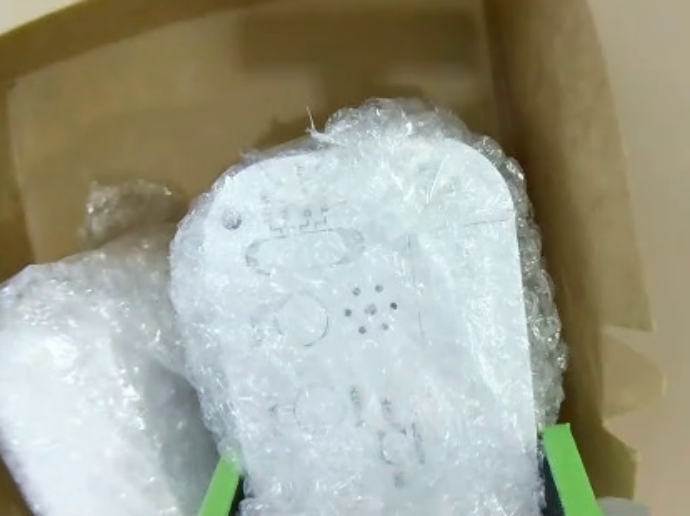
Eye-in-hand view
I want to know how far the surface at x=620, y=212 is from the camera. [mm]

Depth: 121 mm.

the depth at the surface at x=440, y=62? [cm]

Roughly 19.2 cm.

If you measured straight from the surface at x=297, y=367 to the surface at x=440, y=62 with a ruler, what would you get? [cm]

Estimated: 11.9 cm.

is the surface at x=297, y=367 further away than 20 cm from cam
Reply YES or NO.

NO

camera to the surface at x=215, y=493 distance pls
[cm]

Roughly 11.8 cm.

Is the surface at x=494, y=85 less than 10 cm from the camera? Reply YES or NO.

NO

